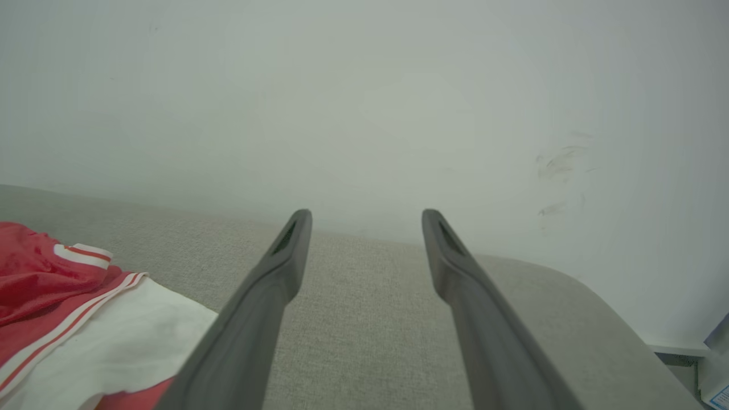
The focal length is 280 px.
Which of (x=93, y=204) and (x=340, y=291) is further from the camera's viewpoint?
(x=93, y=204)

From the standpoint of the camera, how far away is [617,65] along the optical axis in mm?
427

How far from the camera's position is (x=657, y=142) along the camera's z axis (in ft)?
1.518

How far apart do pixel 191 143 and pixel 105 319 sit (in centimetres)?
41.6

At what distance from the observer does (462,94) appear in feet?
1.516

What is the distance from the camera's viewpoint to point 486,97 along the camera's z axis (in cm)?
46.1

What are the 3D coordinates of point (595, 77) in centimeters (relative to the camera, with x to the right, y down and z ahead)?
(38.3, -20.5, 43.6)

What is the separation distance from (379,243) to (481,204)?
0.257 m

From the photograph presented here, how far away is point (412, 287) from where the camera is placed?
300 mm

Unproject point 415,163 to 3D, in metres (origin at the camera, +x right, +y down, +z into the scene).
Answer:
(0.098, -0.073, 0.511)

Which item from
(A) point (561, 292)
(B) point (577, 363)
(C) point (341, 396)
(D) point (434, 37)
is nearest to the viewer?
(C) point (341, 396)

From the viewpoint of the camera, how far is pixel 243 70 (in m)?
0.475

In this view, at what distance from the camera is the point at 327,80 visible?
470mm

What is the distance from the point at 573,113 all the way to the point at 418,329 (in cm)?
45.8

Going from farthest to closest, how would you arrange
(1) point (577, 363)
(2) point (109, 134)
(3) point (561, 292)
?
(2) point (109, 134) > (3) point (561, 292) > (1) point (577, 363)

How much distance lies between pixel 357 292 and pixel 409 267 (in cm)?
8.4

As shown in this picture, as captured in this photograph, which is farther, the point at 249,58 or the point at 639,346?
the point at 249,58

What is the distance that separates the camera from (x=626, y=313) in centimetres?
59.8

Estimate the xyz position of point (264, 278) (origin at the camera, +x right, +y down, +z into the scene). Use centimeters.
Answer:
(-2.7, 2.1, 7.7)

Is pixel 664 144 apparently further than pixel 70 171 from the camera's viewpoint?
No

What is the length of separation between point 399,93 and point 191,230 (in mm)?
378

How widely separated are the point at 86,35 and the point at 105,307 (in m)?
0.558

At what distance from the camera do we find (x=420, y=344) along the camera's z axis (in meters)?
0.234
